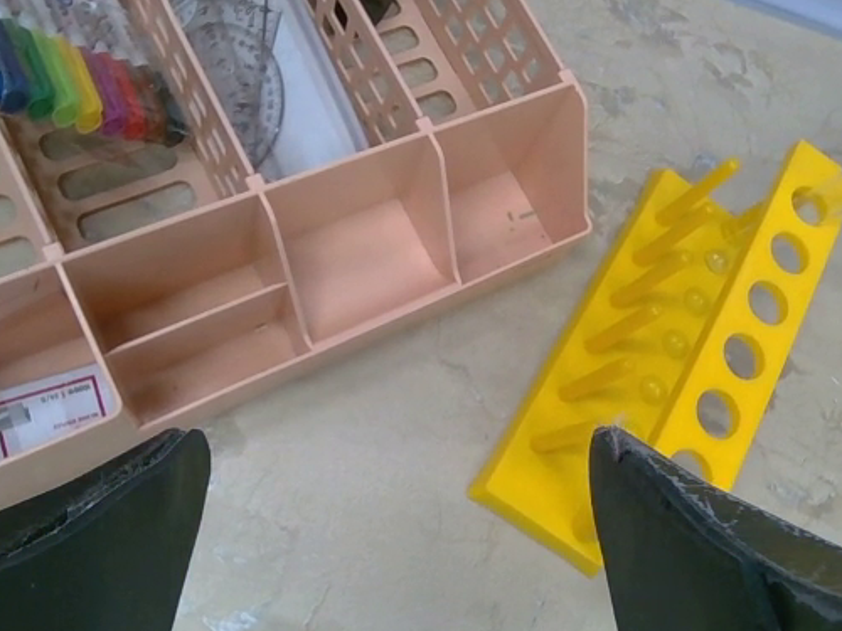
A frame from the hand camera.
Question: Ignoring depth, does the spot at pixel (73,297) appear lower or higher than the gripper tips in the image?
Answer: higher

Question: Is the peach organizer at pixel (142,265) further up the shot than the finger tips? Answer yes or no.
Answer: yes

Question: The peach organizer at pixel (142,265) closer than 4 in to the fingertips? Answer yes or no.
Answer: no

